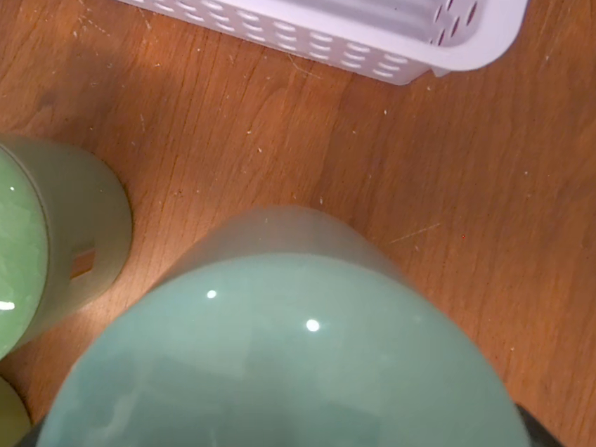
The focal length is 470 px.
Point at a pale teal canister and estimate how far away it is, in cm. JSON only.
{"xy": [282, 387], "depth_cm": 6.6}
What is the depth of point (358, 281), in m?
0.07
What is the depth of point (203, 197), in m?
0.23
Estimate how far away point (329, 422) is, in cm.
6.5
